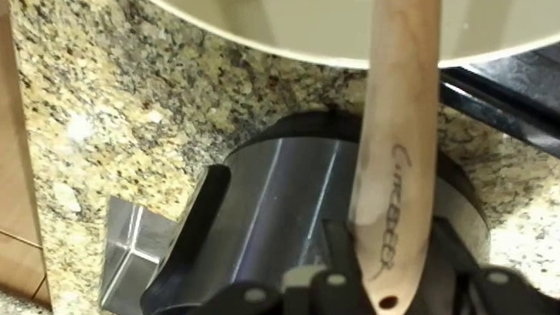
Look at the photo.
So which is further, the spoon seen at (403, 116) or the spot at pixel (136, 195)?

spot at pixel (136, 195)

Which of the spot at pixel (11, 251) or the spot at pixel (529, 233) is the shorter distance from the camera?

spot at pixel (529, 233)

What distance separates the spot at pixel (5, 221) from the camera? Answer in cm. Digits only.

133.6

